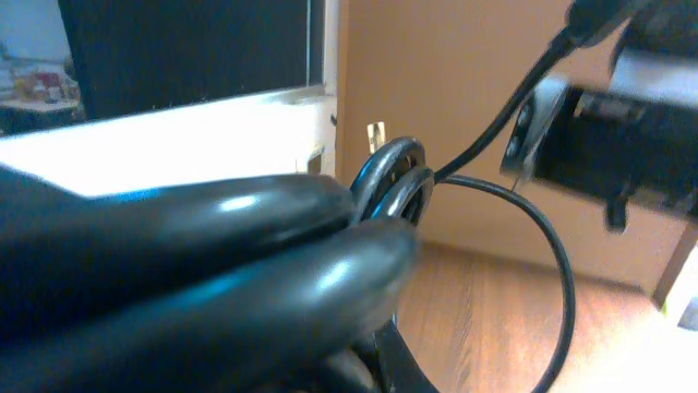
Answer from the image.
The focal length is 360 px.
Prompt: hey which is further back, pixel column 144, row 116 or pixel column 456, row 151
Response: pixel column 456, row 151

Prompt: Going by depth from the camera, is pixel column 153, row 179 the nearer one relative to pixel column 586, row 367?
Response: yes

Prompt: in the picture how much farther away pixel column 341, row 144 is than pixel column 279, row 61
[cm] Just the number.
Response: 25.5

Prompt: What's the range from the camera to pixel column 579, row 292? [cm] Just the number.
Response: 81.3

